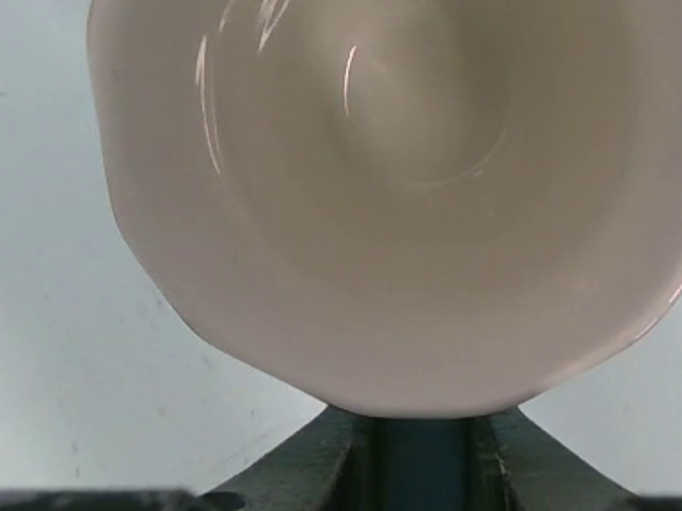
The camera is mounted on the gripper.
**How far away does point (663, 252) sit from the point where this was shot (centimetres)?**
around 9.1 cm

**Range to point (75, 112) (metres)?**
around 0.265 m

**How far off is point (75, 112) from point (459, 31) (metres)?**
around 0.189 m

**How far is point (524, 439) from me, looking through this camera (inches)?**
around 3.7 in

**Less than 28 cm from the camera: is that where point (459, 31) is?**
yes

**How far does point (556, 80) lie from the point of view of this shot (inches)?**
around 4.1 in

